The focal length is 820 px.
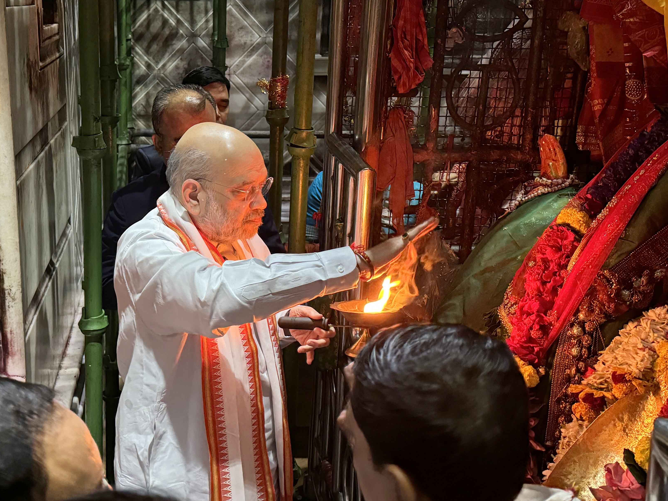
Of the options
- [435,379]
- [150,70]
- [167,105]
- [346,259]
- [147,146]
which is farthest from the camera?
[150,70]

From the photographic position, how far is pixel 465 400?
114cm

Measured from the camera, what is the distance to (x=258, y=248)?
290 centimetres

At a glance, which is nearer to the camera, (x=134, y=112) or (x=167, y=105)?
(x=167, y=105)

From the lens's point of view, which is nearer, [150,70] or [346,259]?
[346,259]

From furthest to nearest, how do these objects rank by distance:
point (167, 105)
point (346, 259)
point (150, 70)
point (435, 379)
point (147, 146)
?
point (150, 70), point (147, 146), point (167, 105), point (346, 259), point (435, 379)

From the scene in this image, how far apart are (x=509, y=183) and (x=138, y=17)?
4619 millimetres

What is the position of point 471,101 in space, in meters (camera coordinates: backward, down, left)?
(-3.40, -0.61, -0.57)

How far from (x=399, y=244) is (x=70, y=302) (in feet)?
10.6

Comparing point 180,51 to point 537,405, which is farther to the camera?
point 180,51

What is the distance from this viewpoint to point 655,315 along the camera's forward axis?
2304mm

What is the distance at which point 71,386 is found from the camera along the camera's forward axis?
4.42m

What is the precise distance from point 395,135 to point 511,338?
36.8 inches

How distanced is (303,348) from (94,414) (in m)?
1.28

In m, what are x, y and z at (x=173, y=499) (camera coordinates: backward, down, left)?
(-0.90, 0.27, 0.18)

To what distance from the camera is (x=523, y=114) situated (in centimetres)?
337

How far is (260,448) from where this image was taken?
2598 millimetres

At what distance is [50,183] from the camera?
4.18 metres

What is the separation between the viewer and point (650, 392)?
217cm

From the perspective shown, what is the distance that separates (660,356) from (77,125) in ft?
14.2

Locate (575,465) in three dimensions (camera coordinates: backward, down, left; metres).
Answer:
(-2.22, 0.59, -0.66)

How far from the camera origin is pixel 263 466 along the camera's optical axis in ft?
8.57

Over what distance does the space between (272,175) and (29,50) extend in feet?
3.97
